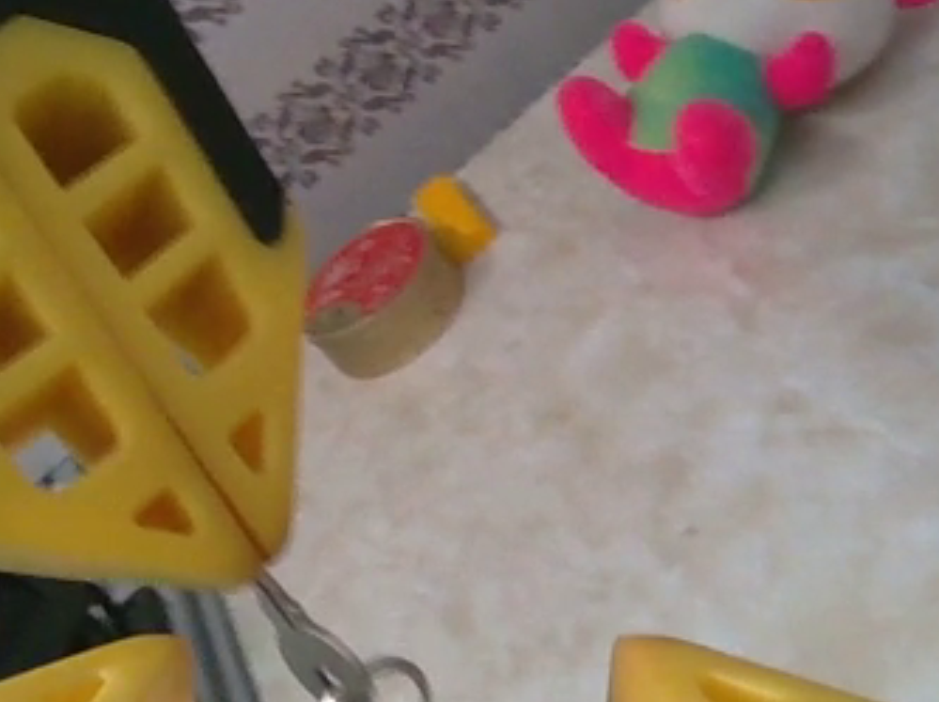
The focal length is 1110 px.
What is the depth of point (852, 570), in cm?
38.8
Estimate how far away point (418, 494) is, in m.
0.556
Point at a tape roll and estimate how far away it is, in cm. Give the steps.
Pixel: (384, 291)
Endpoints: (323, 349), (441, 249)
Size in the image = sqrt((441 - 323)^2 + (349 - 249)^2) = 155 px
True size ≈ 9.1 cm
Depth = focal length * true size / size in the image = 1110 * 9.1 / 155 = 65.2 cm
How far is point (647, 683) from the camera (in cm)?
8.2
